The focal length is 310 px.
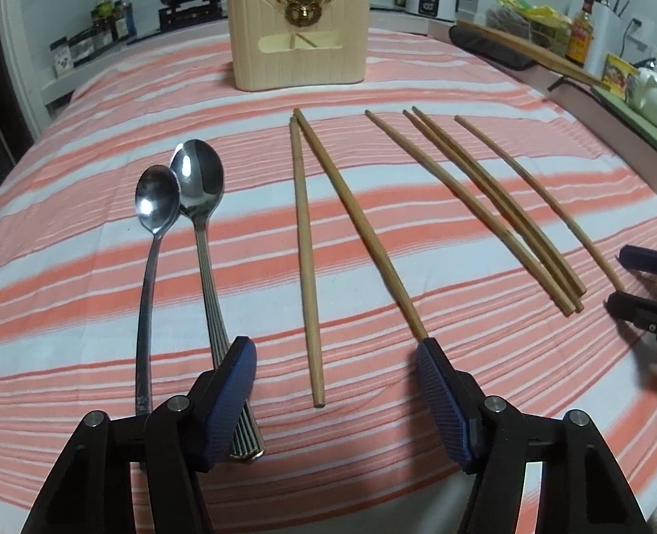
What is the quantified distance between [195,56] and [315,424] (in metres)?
0.636

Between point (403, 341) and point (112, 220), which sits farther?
point (112, 220)

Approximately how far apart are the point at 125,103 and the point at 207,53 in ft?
0.784

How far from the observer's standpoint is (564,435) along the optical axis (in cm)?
5.5

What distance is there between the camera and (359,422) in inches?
4.22

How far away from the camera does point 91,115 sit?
32.2 centimetres

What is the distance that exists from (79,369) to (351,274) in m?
0.151

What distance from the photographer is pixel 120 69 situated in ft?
1.464

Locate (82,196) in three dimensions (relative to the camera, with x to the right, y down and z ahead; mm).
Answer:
(-212, -59, 197)

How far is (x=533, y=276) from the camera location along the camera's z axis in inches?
5.89

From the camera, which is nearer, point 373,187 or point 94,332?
point 94,332

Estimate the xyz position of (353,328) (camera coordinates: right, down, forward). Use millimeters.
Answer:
(11, 27, 133)

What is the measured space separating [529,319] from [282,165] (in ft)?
0.607

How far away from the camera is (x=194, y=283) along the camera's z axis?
0.482ft

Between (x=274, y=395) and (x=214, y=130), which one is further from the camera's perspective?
(x=214, y=130)

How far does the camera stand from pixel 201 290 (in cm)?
14.4

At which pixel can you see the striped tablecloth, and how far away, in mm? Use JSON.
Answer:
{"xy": [86, 253], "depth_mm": 159}

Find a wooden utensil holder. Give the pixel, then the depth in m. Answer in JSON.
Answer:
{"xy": [298, 41], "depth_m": 0.269}

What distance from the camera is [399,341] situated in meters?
0.129
